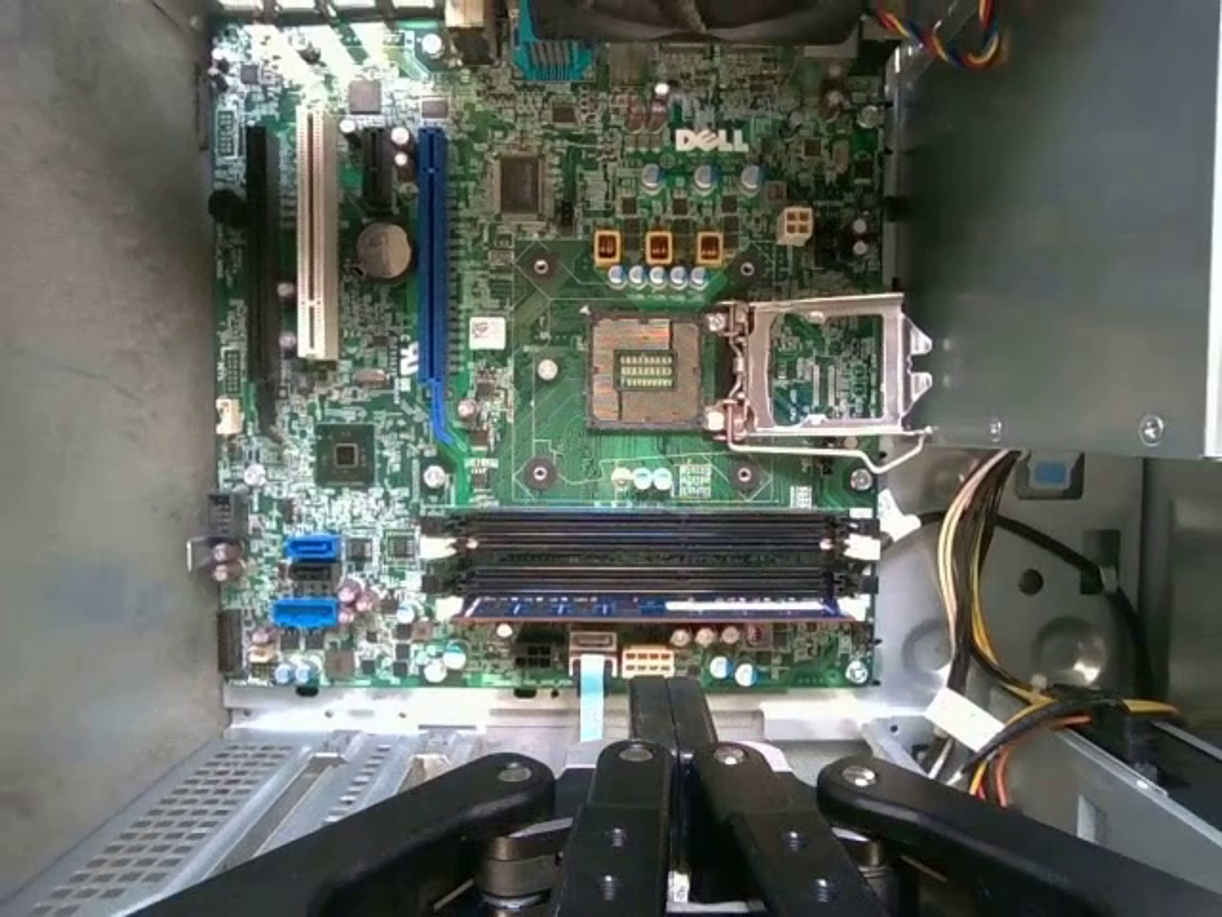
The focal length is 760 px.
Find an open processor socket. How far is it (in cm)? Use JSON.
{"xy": [642, 365], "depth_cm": 27.6}
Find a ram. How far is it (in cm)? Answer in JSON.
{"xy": [650, 606], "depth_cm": 26.2}
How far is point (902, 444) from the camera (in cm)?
28.8
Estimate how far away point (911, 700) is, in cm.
29.4
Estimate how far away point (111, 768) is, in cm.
22.6
